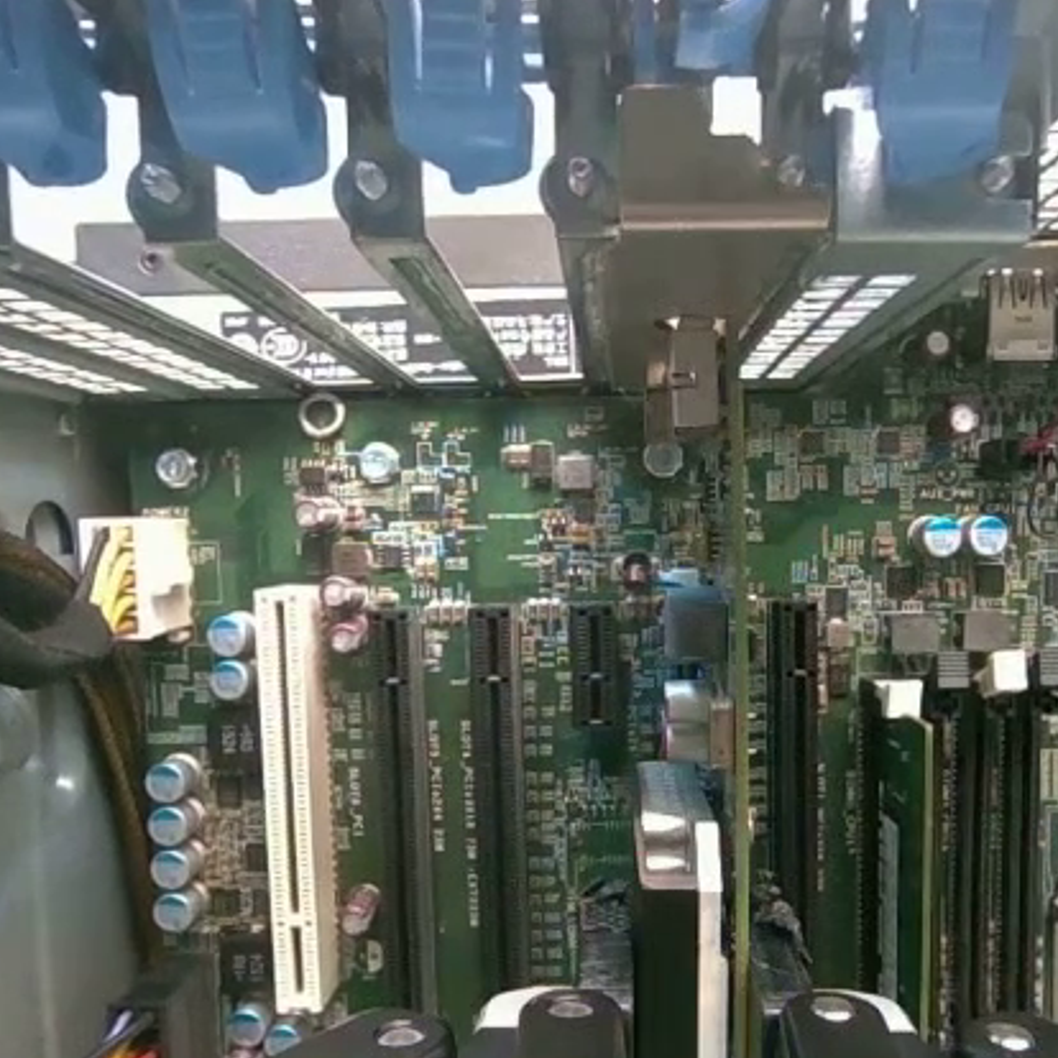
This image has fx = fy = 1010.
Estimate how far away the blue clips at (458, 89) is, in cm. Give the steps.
Real span ~ 1.1 cm
Opposite edges: (392, 96), (522, 84)
Apparent span = sqrt((522 - 392)**2 + (96 - 84)**2) = 131 px
Depth = focal length * real span / apparent span = 1010 * 1.1 / 131 = 8.5 cm
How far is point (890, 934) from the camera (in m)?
0.204
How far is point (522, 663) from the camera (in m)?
0.211
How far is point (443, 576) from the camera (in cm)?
20.9
